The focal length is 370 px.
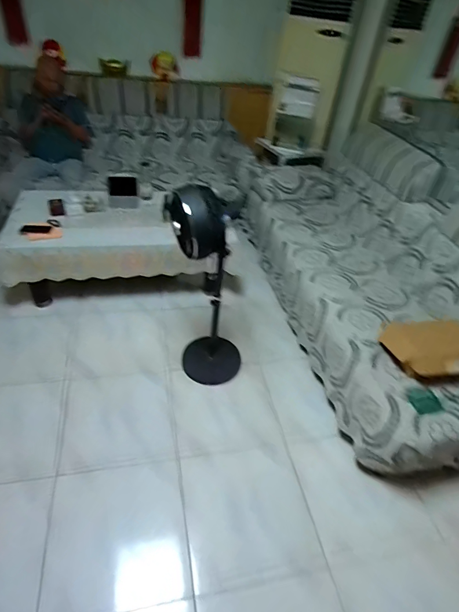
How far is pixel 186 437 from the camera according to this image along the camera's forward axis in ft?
6.133

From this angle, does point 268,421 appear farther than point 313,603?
Yes

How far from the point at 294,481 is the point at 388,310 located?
1042 millimetres

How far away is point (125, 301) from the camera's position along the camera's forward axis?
252.4 cm

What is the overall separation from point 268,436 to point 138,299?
4.162 ft

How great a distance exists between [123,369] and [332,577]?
1377 millimetres

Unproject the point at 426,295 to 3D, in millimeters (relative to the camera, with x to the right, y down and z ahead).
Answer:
(1132, -58, 2151)

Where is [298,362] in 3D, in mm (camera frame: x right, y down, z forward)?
(401, 330, 2190)

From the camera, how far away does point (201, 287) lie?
8.522 ft

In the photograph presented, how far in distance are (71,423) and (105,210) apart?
4.392 feet

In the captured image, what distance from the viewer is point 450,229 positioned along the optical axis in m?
2.127

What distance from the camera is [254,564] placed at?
1.585 meters

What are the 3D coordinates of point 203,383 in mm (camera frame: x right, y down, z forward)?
(-147, 433, 2096)

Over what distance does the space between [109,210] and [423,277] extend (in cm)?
199.3

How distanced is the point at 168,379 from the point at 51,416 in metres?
0.599

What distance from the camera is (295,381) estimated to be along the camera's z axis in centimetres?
206.8

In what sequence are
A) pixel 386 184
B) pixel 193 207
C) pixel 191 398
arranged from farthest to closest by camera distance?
1. pixel 386 184
2. pixel 191 398
3. pixel 193 207

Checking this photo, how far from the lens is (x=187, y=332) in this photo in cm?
224.9

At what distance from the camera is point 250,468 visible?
1758 mm

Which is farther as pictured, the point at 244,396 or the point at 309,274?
the point at 309,274

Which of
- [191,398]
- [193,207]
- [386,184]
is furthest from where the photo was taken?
[386,184]

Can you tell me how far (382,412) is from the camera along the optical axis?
1.539m

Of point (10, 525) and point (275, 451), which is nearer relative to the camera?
point (10, 525)
